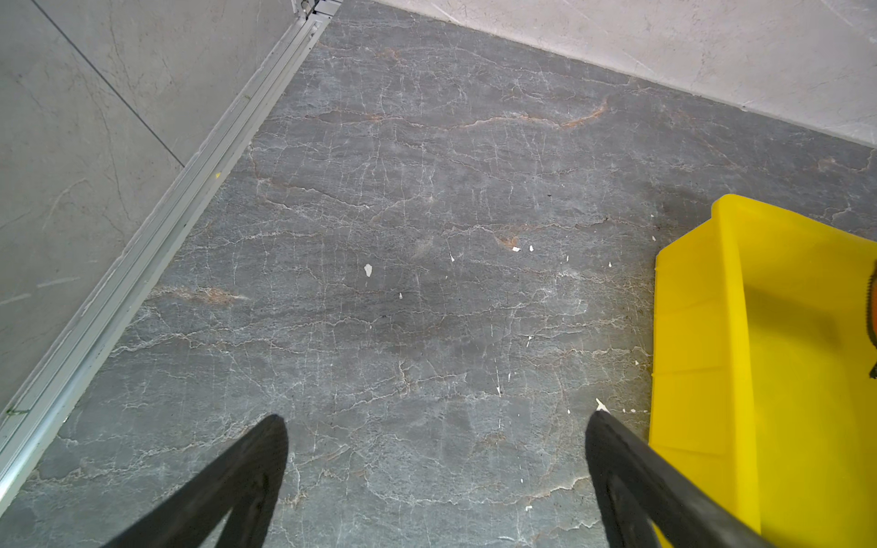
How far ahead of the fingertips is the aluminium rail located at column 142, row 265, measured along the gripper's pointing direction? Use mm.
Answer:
171 mm
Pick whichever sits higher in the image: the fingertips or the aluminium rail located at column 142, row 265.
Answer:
the aluminium rail located at column 142, row 265
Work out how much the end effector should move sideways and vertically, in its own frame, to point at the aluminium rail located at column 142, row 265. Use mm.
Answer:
left 245 mm, down 29 mm
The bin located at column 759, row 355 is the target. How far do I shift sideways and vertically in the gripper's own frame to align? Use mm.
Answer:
right 269 mm, down 90 mm
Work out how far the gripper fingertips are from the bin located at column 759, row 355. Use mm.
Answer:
312 mm
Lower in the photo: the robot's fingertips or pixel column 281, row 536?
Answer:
pixel column 281, row 536
